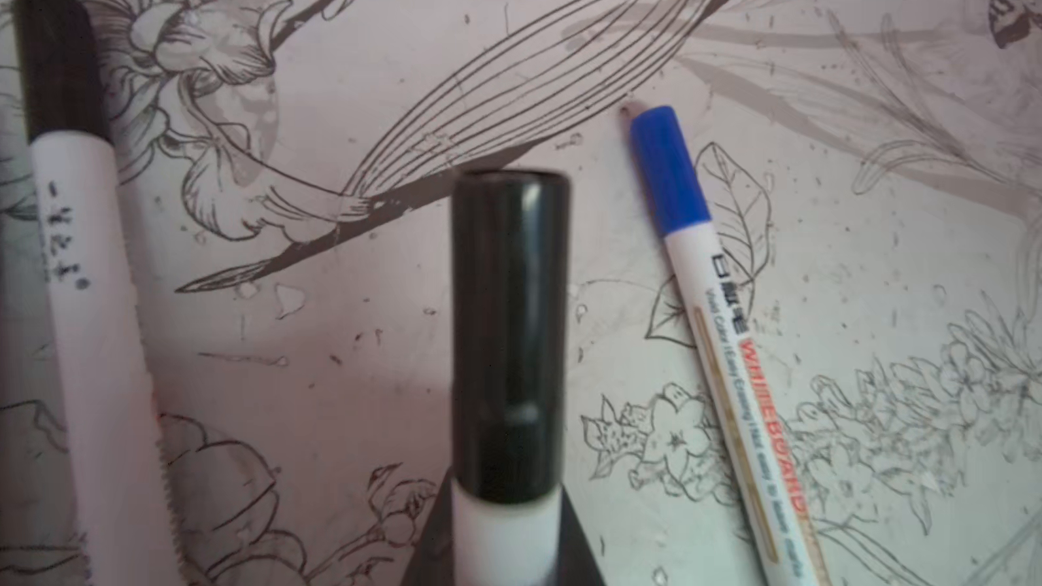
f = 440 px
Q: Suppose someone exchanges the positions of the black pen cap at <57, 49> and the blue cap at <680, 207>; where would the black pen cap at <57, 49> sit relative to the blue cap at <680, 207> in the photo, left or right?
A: Right
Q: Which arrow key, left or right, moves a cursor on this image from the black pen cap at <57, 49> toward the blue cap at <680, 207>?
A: Right
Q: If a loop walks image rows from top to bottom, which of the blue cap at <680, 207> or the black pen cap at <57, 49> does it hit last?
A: The blue cap
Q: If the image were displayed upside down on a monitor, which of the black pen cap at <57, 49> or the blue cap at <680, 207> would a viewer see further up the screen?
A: The blue cap
